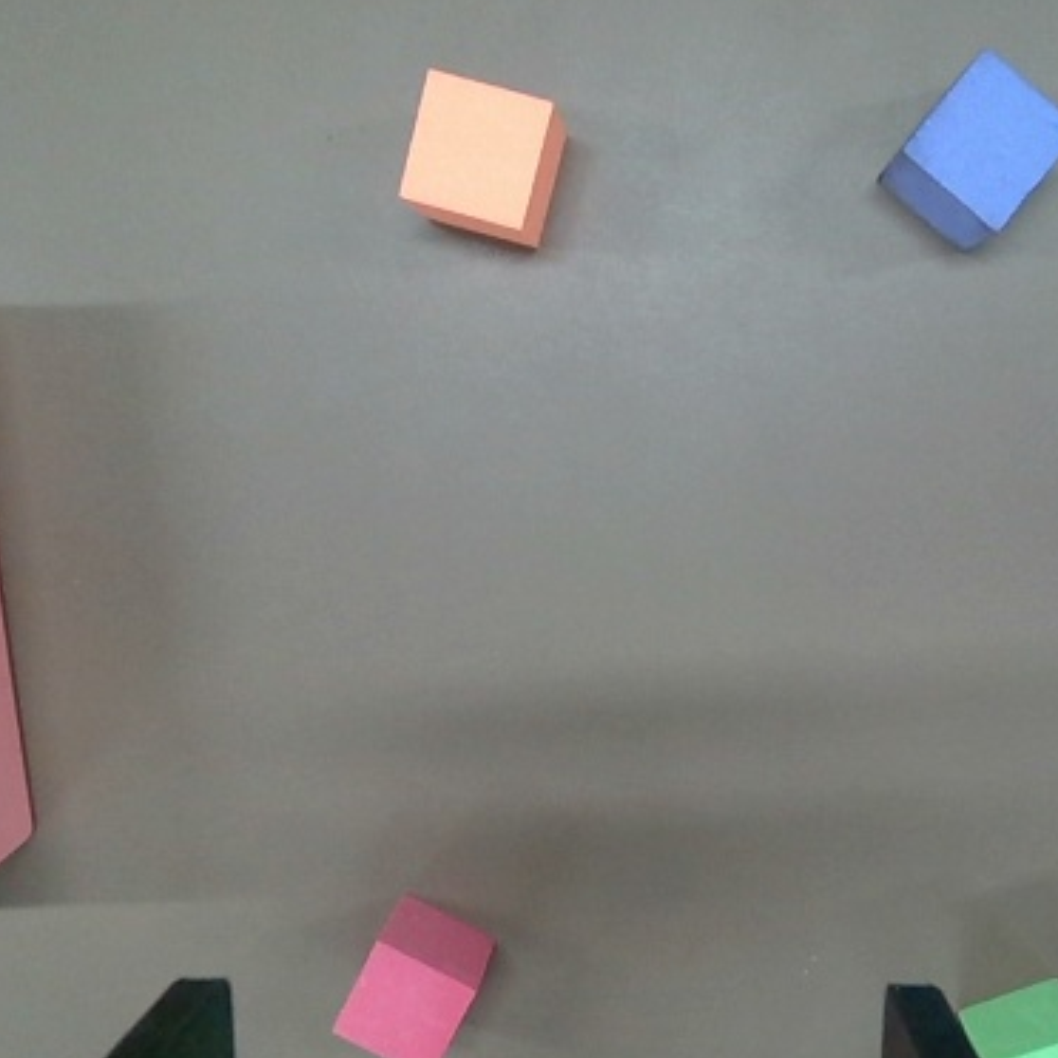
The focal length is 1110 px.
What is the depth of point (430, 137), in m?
0.500
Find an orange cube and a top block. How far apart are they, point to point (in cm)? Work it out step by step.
Orange cube: pixel (487, 146), depth ~ 50.0 cm
Top block: pixel (985, 146), depth ~ 49.6 cm
Offset across the image ~ 22.5 cm
Depth offset = 50.0 - 49.6 = 0.4 cm
Straight-line distance = sqrt(offset across the image**2 + depth offset**2) = sqrt(22.5**2 + 0.4**2) = 22.5 cm
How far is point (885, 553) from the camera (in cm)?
58.7
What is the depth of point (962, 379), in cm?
57.2
